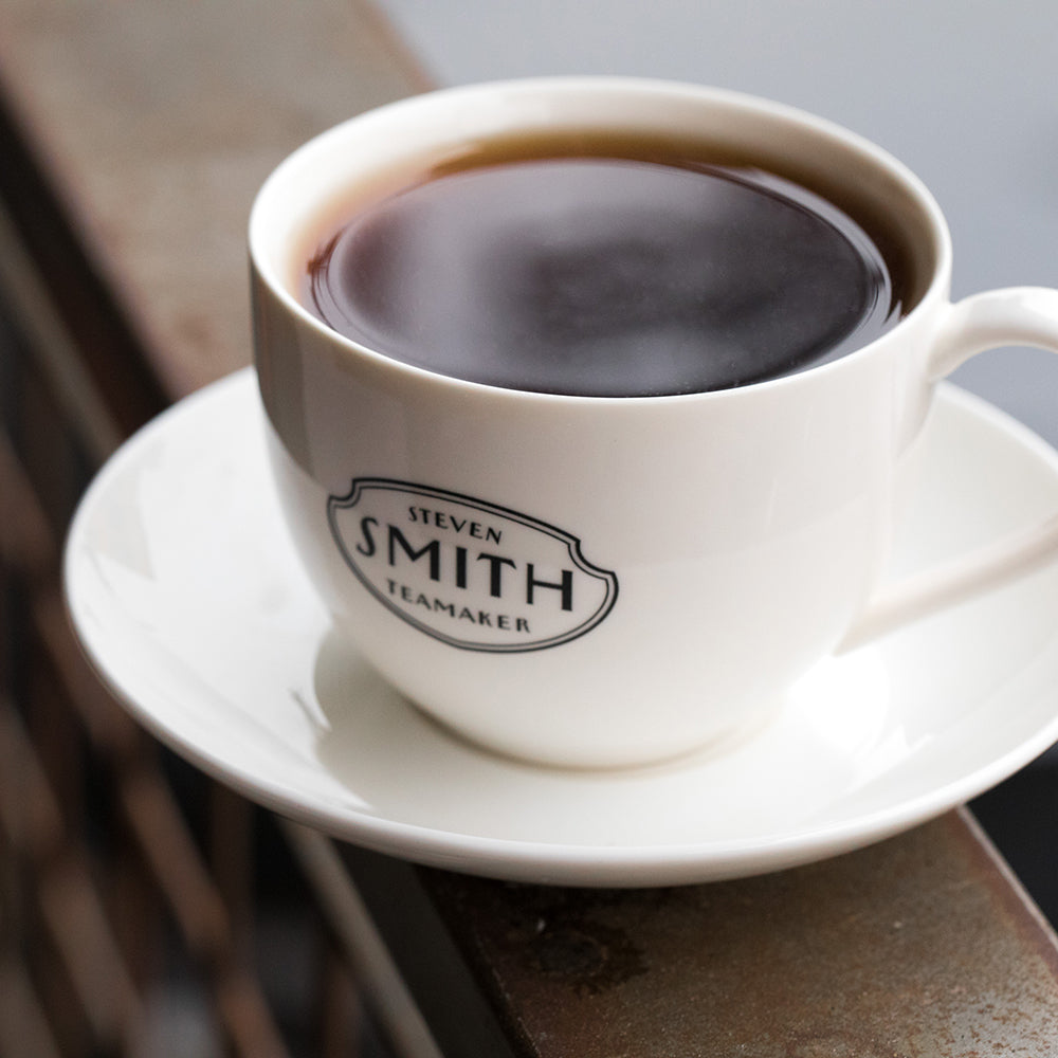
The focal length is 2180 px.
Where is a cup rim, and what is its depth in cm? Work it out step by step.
Location: (581, 91)
Endpoints: (258, 197), (935, 202)
Apparent span = sqrt((935 - 258)**2 + (202 - 197)**2) = 677 px
True span ~ 8.9 cm
Distance from the camera = focal length * true span / apparent span = 2180 * 8.9 / 677 = 28.7 cm
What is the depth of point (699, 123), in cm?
29.6
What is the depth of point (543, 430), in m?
0.24
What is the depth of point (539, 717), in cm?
26.3
